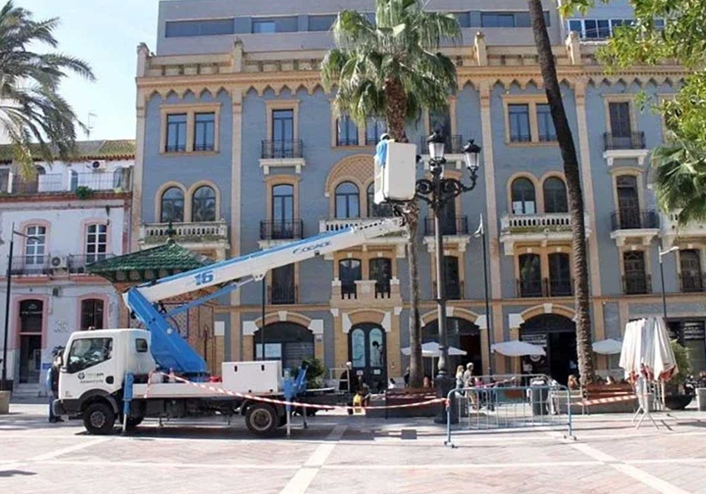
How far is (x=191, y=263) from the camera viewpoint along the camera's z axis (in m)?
18.9

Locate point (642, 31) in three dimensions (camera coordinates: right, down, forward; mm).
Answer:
(3548, -2638, 8539)

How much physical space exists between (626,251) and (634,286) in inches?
63.3

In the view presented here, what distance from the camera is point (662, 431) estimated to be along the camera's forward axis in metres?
14.1

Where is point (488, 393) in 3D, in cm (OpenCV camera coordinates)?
(316, 342, 1624)

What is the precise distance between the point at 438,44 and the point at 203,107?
49.1ft

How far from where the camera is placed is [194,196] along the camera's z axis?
32.2 meters

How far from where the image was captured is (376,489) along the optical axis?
8.59 meters

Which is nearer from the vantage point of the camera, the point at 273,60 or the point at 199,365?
the point at 199,365

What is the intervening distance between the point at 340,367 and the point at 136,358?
637 inches

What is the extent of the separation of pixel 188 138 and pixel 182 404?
2033 cm

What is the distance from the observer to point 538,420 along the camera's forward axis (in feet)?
51.6

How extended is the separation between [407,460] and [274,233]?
21.2 m

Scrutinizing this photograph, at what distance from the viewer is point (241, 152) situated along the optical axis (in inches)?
1271

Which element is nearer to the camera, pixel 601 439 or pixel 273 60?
pixel 601 439

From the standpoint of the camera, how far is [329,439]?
1390 cm

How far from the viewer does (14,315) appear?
32.9m

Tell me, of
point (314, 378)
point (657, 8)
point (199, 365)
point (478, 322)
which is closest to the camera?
point (657, 8)

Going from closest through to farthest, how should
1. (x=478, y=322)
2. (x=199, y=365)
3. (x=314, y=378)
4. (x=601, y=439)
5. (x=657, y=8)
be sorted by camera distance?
(x=657, y=8), (x=601, y=439), (x=199, y=365), (x=314, y=378), (x=478, y=322)

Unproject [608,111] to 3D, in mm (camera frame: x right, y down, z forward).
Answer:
(11879, -6318, 32342)

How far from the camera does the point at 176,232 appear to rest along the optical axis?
101 feet

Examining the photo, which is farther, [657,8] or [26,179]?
[26,179]

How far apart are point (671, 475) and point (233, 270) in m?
9.65
